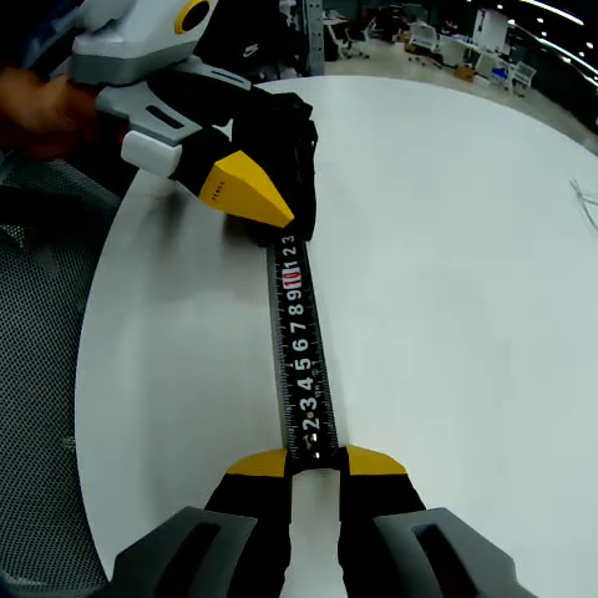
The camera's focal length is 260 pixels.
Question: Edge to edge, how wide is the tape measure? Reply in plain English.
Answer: It's about 2.1 centimeters across.

